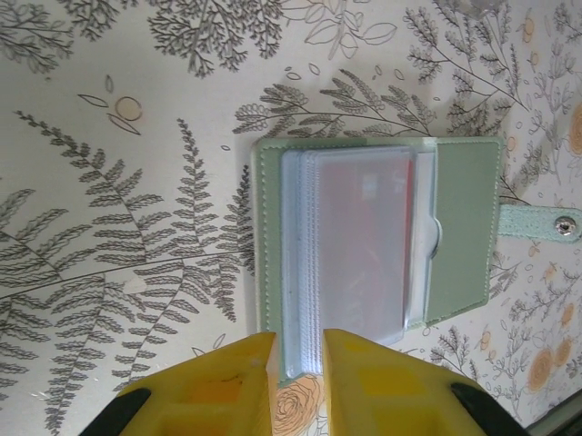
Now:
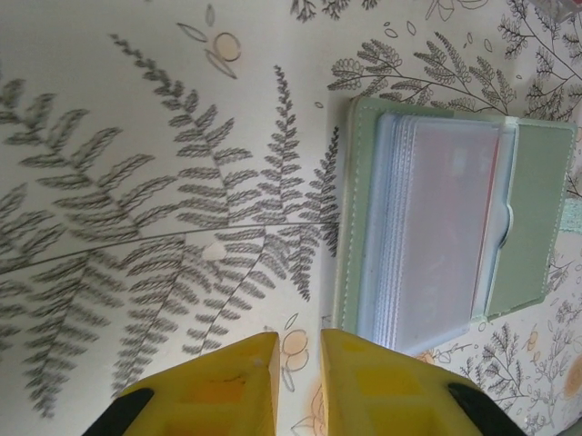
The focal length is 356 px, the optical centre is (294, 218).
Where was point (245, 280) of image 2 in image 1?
[168, 308]
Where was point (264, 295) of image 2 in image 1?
[188, 320]
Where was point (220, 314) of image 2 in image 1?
[146, 340]
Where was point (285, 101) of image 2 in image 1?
[190, 148]
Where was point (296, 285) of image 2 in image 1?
[220, 309]
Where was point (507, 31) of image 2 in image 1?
[418, 59]
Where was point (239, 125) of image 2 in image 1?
[147, 174]
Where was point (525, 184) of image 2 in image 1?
[451, 197]
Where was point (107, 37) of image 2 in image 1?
[13, 114]
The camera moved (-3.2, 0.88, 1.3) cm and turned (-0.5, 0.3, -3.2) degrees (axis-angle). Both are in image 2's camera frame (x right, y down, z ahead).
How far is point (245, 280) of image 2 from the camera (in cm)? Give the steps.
Same point in image 1: (168, 308)
Lens distortion: small
With the camera's turn undone = (168, 308) rotated by (0.5, -0.3, 3.2) degrees = (161, 298)
Parallax in x = 161 - 245 = -84 px
Pixels from centre = 161 - 294 = -133 px
Depth = (focal length * move right - pixels from centre * move ahead) / parallax = (356 * (-3.2) - (-133) * 1.3) / (-84) = (-1139.2 - (-172.9)) / (-84) = -966.3 / (-84) = 11.5 cm
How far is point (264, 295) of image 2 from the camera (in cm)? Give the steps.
Same point in image 1: (188, 320)
Lens distortion: small
With the camera's turn undone = (188, 320) rotated by (0.5, -0.3, 3.2) degrees = (181, 311)
Parallax in x = 181 - 264 = -83 px
Pixels from centre = 181 - 294 = -113 px
Depth = (focal length * move right - pixels from centre * move ahead) / parallax = (356 * (-3.2) - (-113) * 1.3) / (-83) = (-1139.2 - (-146.9)) / (-83) = -992.3 / (-83) = 12.0 cm
